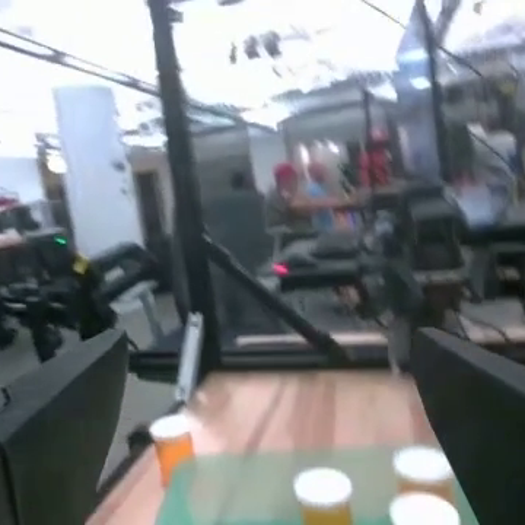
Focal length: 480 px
(1) What left-right shift would put the TCP in line with the white cap at pixel (323, 487)?
Solution: right 6.4 cm
(2) In camera terms, does the TCP go up or down to point at the white cap at pixel (323, 487)?
Solution: down
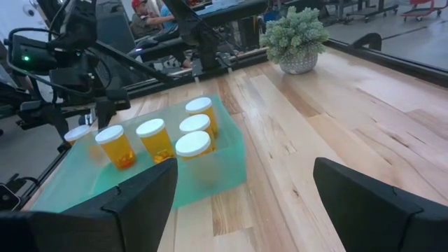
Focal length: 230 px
(3) What left-right shift would put the TCP in line with the white cap at pixel (193, 143)?
Solution: left 4.9 cm
